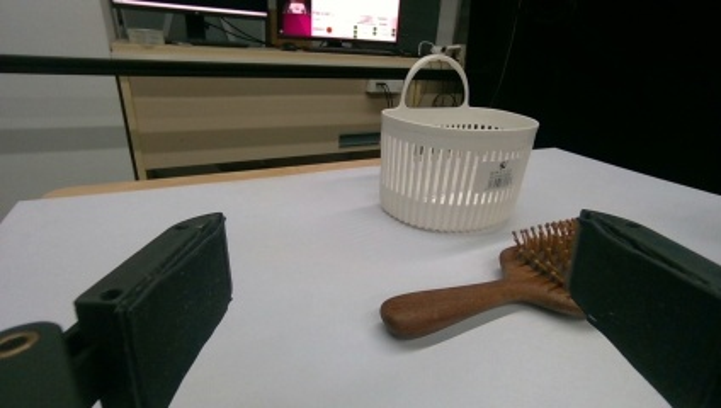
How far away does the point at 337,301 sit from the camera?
0.25 meters

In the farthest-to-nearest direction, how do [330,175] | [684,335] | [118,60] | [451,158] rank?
[118,60], [330,175], [451,158], [684,335]

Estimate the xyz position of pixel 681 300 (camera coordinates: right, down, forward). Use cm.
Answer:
(5.6, 1.7, 6.4)

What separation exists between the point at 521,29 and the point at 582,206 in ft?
3.58

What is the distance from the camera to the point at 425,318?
0.721ft

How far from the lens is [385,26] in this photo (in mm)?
1834

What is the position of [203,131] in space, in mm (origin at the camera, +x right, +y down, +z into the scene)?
(-587, -270, 1368)

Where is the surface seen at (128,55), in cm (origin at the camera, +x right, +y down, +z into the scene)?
(-71.9, -46.1, 113.1)

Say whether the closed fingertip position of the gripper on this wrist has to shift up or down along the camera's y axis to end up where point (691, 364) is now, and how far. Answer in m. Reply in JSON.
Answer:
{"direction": "down", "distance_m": 0.020}

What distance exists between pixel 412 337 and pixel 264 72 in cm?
104.6

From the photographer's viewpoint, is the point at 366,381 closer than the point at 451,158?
Yes

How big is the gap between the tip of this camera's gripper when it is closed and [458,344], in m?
0.14

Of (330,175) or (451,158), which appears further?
(330,175)

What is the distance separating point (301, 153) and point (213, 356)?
1.45 m

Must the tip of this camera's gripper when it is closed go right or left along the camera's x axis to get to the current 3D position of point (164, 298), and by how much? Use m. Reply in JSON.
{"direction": "left", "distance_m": 0.044}

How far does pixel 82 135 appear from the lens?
1169mm

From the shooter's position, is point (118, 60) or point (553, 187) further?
point (118, 60)

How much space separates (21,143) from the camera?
1097 mm

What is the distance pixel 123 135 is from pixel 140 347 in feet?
4.67

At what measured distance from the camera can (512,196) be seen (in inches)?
14.27

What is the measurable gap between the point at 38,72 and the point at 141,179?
505 millimetres

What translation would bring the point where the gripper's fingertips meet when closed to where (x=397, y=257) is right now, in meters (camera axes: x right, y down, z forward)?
(0.020, 0.037, 0.194)

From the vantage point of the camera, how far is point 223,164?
146.9cm

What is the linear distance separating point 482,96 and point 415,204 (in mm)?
1325

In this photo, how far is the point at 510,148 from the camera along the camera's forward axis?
32.7cm

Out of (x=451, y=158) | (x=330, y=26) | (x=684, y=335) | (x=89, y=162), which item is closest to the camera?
(x=684, y=335)

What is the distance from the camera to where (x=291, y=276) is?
0.903ft
